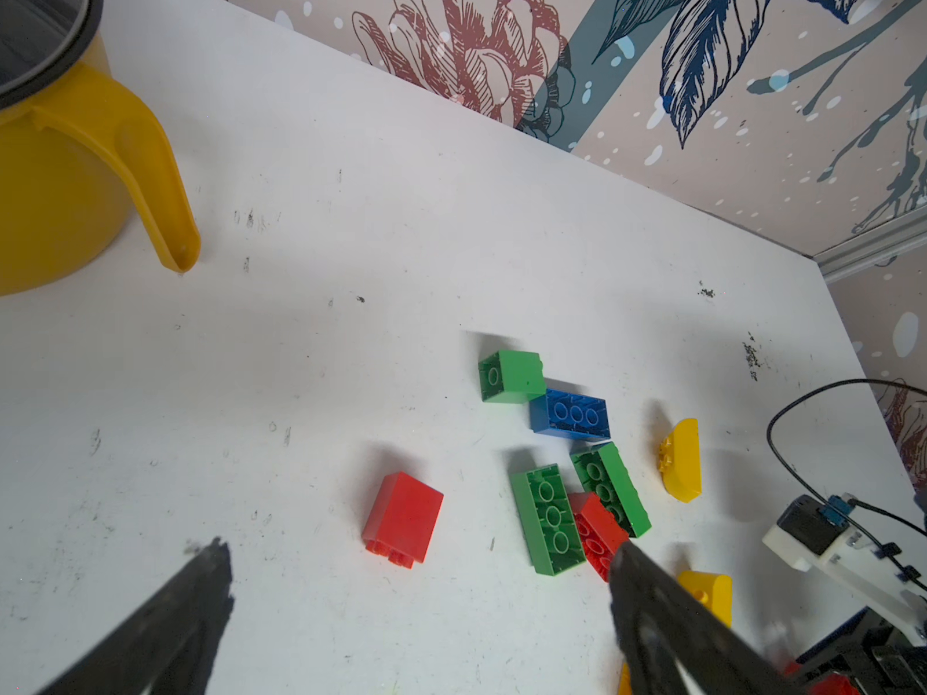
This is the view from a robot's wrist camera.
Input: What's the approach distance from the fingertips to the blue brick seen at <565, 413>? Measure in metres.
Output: 0.194 metres.
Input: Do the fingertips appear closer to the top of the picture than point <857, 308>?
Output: No.
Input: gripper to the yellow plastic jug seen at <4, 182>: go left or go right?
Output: Left.
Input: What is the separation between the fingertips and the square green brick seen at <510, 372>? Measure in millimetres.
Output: 213 millimetres.
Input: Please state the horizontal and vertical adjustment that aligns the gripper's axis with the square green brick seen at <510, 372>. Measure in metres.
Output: 0.070 metres to the right, then 0.066 metres down.
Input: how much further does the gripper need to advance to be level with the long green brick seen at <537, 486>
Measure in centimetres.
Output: 14.5 centimetres.
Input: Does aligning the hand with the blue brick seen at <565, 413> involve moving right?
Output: Yes.
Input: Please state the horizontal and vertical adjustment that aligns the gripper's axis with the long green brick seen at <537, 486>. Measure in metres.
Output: 0.087 metres to the right, then 0.128 metres down.
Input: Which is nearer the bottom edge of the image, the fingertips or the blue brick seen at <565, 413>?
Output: The fingertips.
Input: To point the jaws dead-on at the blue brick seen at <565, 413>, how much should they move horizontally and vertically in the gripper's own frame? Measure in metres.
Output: 0.120 metres to the right, then 0.105 metres down.
